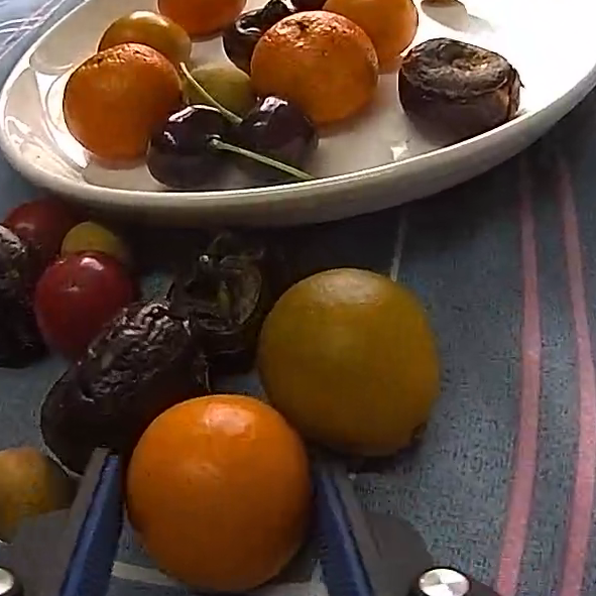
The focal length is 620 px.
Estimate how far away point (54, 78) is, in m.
0.272
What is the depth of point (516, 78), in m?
0.172
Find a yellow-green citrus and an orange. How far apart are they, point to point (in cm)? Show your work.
Yellow-green citrus: at (347, 362), depth ≈ 11.9 cm
Orange: at (217, 488), depth ≈ 11.0 cm
Difference across the image ≈ 3.4 cm
Depth difference = 11.9 - 11.0 = 0.9 cm
Straight-line distance = sqrt(difference across the image^2 + depth difference^2) = sqrt(3.4^2 + 0.9^2) = 3.5 cm
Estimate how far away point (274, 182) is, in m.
0.190
